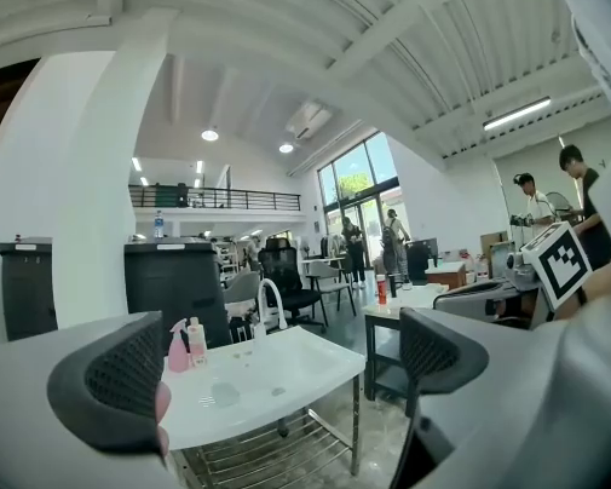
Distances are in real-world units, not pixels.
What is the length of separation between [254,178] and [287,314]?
5.626 metres

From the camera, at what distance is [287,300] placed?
1860 millimetres

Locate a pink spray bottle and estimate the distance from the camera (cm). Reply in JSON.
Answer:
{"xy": [178, 347], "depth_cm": 58.1}

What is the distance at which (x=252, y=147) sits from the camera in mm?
6089

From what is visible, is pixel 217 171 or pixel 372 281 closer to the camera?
pixel 372 281

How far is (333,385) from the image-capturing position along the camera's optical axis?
1.867ft

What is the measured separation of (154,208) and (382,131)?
5.516 metres

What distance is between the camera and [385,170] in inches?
201.87

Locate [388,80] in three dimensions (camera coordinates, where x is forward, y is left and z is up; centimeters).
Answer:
(144.4, -95.3, 173.2)

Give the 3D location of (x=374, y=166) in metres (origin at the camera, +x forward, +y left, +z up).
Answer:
(5.384, -2.251, 2.455)

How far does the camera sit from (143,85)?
1.628 feet

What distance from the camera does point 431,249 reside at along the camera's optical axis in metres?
3.646

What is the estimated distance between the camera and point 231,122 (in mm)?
4768

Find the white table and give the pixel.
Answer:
[301, 381]

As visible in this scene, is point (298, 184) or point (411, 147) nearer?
point (411, 147)

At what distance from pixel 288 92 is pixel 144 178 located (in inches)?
199.73

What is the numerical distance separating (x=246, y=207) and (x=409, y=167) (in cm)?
530.4

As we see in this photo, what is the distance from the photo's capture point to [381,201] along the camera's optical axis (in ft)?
17.752

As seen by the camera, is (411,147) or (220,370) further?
(411,147)
